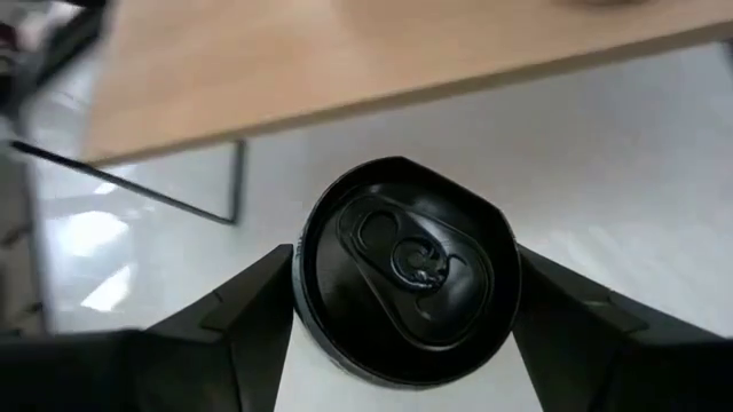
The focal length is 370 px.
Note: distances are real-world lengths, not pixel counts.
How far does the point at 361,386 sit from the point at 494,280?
21.8cm

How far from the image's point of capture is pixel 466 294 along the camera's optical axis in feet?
0.279

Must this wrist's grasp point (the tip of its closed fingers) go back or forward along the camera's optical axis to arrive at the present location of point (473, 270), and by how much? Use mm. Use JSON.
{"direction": "back", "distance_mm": 22}

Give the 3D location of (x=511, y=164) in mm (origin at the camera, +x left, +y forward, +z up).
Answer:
(-110, 281, 32)

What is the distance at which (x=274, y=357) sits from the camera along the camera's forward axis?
0.261 ft

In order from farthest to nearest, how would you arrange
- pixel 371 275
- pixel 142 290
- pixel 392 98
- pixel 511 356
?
pixel 142 290, pixel 511 356, pixel 392 98, pixel 371 275

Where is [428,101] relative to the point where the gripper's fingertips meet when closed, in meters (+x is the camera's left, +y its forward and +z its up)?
(-0.016, 0.051, 0.064)

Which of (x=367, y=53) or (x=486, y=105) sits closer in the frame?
(x=367, y=53)

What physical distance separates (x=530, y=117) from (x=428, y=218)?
237 mm

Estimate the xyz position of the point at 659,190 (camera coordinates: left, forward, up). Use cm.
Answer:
(-19.1, 24.1, 1.0)

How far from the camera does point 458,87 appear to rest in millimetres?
153

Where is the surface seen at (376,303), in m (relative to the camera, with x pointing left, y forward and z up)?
(-0.002, 0.084, -0.022)

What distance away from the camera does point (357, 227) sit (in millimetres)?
89

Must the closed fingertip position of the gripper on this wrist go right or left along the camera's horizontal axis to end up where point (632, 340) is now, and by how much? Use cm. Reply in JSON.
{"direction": "right", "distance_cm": 3.1}

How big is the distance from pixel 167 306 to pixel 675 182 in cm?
42.4

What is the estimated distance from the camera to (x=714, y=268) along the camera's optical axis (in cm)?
21.8

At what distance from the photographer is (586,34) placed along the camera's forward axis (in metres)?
0.135

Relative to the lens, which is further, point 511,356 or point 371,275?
point 511,356

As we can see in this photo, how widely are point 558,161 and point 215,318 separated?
0.881 ft

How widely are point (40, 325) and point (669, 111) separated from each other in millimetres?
612

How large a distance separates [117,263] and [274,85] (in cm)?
33.3

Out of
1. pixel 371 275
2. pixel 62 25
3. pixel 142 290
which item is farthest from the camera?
pixel 62 25

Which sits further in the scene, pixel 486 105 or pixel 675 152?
pixel 486 105

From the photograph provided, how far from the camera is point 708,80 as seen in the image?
25.0cm

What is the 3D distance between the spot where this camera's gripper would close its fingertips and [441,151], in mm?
212

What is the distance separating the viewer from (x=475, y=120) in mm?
303

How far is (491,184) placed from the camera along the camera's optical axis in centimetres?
28.2
